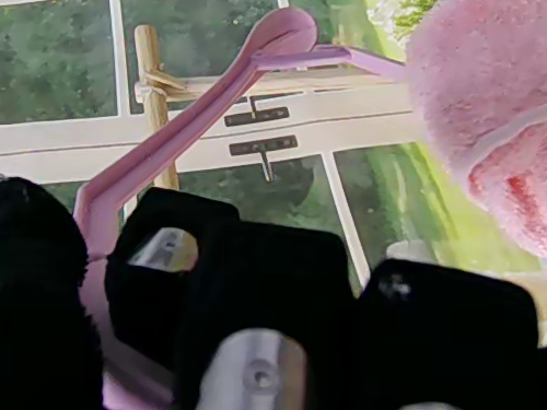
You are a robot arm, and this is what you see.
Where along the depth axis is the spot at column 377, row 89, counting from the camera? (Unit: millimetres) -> 731 millimetres
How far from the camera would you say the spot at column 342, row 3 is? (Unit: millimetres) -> 767 millimetres
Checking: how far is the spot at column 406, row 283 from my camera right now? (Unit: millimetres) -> 101 millimetres
